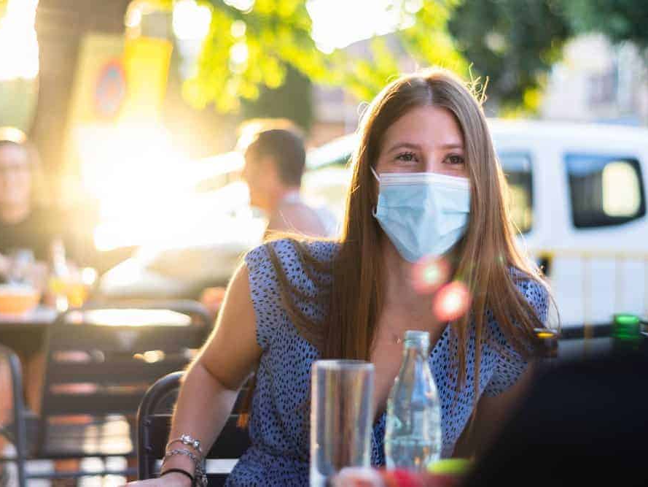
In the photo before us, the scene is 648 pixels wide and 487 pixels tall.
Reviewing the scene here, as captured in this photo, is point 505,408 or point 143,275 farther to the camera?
point 143,275

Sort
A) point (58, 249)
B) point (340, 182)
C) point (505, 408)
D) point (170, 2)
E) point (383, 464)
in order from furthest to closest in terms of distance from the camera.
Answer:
1. point (170, 2)
2. point (340, 182)
3. point (58, 249)
4. point (383, 464)
5. point (505, 408)

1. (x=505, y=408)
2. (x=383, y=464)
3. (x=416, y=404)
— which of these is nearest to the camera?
(x=505, y=408)

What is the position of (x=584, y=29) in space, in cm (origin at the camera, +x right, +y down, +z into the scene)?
(452, -371, 1976)

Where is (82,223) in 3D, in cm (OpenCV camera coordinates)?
(-163, -13, 762)

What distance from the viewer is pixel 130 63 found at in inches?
375

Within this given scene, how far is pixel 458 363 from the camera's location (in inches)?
92.6

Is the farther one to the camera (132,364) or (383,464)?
(132,364)

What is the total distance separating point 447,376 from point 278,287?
422 mm

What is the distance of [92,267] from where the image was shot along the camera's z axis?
24.0 feet

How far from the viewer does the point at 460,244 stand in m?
2.52

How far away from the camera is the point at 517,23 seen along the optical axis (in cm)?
2230

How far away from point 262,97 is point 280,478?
31.0 metres

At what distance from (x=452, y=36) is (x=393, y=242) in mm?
20916

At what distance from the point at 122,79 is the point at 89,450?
5.59 meters

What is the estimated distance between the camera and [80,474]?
14.5 feet

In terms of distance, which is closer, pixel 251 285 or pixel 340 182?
pixel 251 285

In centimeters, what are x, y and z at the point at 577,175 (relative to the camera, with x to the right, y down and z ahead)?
(210, -56, 943)

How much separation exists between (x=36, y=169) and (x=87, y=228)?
119cm

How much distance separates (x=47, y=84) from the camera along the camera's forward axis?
9.55 metres

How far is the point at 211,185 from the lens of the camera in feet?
41.5

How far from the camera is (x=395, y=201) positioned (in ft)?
8.11

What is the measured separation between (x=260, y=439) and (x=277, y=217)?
3.74 m
